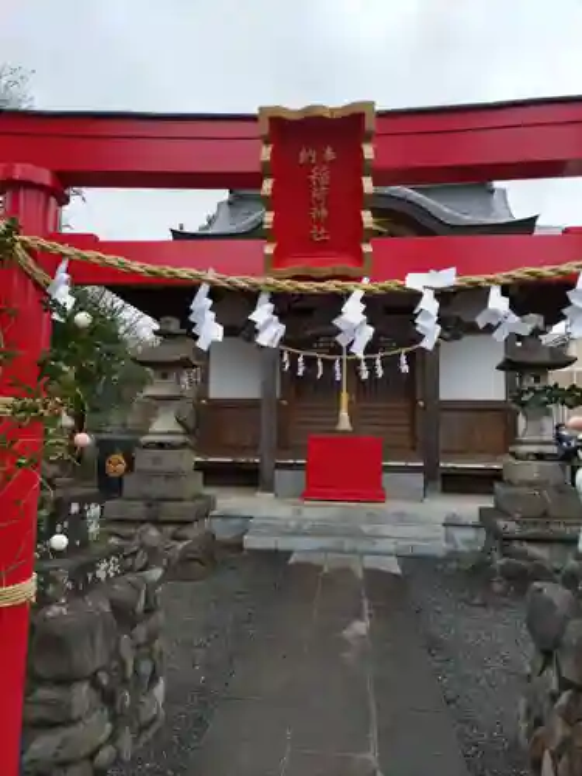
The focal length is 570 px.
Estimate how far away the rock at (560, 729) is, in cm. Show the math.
Edges: (560, 715), (551, 751)
Physical size ≈ 16.8 cm
Size in pixels = √((560 − 551)² + (751 − 715)²) = 37 px
Distance = focal length × physical size ÷ size in pixels = 570 × 16.8 ÷ 37 = 258.8 cm
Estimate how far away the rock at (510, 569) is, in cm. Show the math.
Edges: (496, 570), (528, 570)
Physical size ≈ 35.6 cm
Size in pixels = 528 − 496 = 32 px
Distance = focal length × physical size ÷ size in pixels = 570 × 35.6 ÷ 32 = 634.1 cm
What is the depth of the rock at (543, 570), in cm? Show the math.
Edges: (530, 571), (555, 571)
Physical size ≈ 27.8 cm
Size in pixels = 555 − 530 = 25 px
Distance = focal length × physical size ÷ size in pixels = 570 × 27.8 ÷ 25 = 633.8 cm
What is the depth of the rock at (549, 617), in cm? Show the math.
Edges: (548, 581), (548, 652)
Physical size ≈ 34.9 cm
Size in pixels = 652 − 581 = 71 px
Distance = focal length × physical size ÷ size in pixels = 570 × 34.9 ÷ 71 = 280.2 cm
